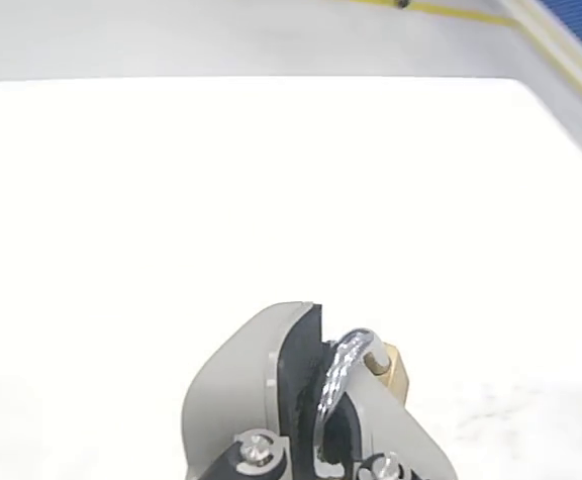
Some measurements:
1. What distance is pixel (119, 29) from the camera at? [m] Leave out the unit.
1.62
2. How far into the scene is pixel (467, 297), counting from the camera? [m] Leave out the unit.
0.39
3. From pixel (342, 36), how far is pixel (467, 297)? [m] Leave out the unit.
1.90
4. Can you measure pixel (539, 39) to pixel (254, 30)? [m] Leave out the unit.
2.03
5. Estimate how far from the lens pixel (274, 125) is. [m] Leave out the unit.
0.44
6. What distance is pixel (549, 345) from the camera at? [m] Leave out the unit.
0.39
